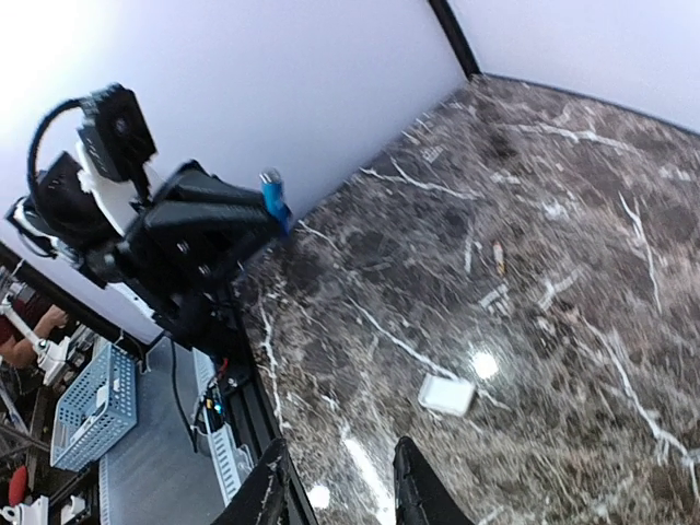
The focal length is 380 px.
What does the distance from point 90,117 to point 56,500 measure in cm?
97.3

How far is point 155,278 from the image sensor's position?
8.44 inches

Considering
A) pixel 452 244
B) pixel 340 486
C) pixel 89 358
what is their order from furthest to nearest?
pixel 89 358 > pixel 452 244 > pixel 340 486

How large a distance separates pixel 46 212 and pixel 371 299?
407mm

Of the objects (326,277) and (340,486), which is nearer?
(340,486)

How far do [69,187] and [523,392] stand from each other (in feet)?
1.43

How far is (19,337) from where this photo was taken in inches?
39.90

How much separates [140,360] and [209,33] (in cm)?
71.0

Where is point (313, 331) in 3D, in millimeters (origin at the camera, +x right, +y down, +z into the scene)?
(-39, 100, 540)

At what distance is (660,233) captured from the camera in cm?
31.9

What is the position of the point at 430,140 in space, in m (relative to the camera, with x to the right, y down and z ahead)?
(0.170, -0.230, 0.667)

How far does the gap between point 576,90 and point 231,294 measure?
0.77 metres

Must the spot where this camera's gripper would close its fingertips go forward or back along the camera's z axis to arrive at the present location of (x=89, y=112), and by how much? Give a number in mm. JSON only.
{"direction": "forward", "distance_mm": 65}

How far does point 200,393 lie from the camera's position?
0.59m

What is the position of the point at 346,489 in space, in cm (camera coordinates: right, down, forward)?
(0.7, 25.0, 36.4)

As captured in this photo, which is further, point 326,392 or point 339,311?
point 339,311

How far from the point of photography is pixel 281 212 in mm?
195

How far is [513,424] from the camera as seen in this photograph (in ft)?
1.03

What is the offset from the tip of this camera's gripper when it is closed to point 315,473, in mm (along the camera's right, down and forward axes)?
(-29, 196, 302)

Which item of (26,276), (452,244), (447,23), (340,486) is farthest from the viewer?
(447,23)

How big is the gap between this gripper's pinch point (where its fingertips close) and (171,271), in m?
0.17

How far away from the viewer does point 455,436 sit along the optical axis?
33.9 cm

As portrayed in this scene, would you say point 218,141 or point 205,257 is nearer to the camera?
point 205,257

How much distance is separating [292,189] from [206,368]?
385 mm

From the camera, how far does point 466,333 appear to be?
15.91 inches

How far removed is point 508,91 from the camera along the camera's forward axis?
24.72 inches

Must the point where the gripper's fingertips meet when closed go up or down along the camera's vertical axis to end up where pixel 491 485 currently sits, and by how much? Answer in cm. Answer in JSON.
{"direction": "down", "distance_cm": 15.5}
